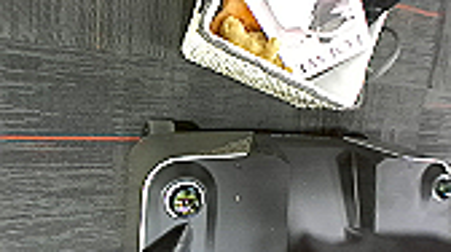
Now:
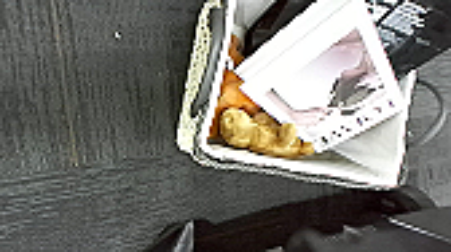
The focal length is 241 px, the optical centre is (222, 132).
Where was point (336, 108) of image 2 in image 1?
[315, 33]
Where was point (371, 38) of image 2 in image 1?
out of view
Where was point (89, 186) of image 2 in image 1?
[105, 69]
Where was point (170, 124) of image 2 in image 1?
[178, 35]
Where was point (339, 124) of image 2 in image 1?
[316, 53]
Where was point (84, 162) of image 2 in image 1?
[104, 47]
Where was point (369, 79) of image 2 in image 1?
[342, 6]
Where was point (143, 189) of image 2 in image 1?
[148, 83]
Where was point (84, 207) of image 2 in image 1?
[98, 86]
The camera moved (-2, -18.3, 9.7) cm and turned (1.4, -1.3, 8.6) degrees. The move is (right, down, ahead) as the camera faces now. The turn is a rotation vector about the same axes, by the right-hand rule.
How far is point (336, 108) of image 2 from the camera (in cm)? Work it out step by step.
Match in image 1: (315, 33)
Lens distortion: small
With the camera's turn undone = (315, 33) rotated by (-1.4, 1.3, -8.6) degrees = (305, 26)
Shift in y = 26 - 108 = -82 px
Pixels from centre = 26 - 132 = -106 px
Depth = (focal length · move down - pixels from centre · move ahead) / shift = (241 · (-18.3) - (-106) · 9.7) / (-82) = (-4410.3 - (-1028.2)) / (-82) = -3382.1 / (-82) = 41.2 cm
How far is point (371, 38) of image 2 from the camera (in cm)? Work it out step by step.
Match in image 1: out of view, so can't triangulate
Depth ≈ 31.6 cm
